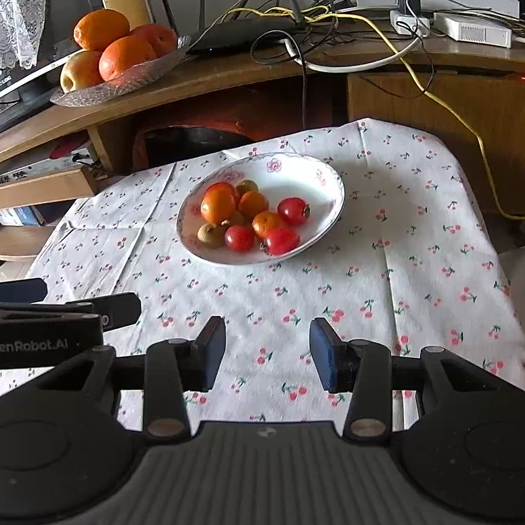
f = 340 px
Question: How far from the camera would you say the orange at [103, 26] is? Reply in plain English.
Answer: In camera coordinates, the orange at [103, 26] has a depth of 41.1 centimetres.

Question: Hey, how wide's the red tomato at [293, 209]? Reply in plain English.
Answer: A gripper closing on the red tomato at [293, 209] needs an opening of about 3.2 centimetres.

Question: the red tomato at [293, 209] or the plate at [280, 175] nearer to camera
Reply in plain English.
Answer: Comparing the red tomato at [293, 209] with the plate at [280, 175], the nearer to the camera is the red tomato.

Question: How far is it from the red tomato at [293, 209] over to the orange at [103, 26]? Reply in plain English.
Answer: The 3D distance between the red tomato at [293, 209] and the orange at [103, 26] comes to 42.2 centimetres.

